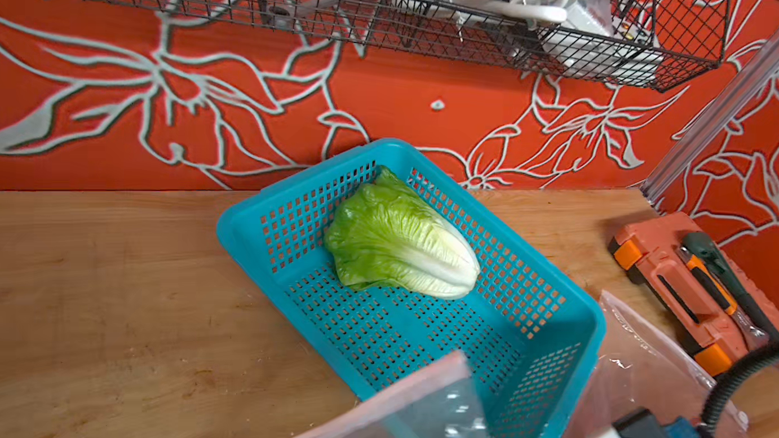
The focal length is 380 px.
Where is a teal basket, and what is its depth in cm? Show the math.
Pixel: (226, 228)
Edges: (286, 179), (565, 428)
Apparent size = √((565 − 286)² + (428 − 179)²) = 374 px
Real size ≈ 35.4 cm
Depth = focal length × real size ÷ apparent size = 380 × 35.4 ÷ 374 = 36.0 cm
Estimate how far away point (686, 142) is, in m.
0.782
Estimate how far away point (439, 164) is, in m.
0.614
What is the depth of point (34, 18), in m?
0.322
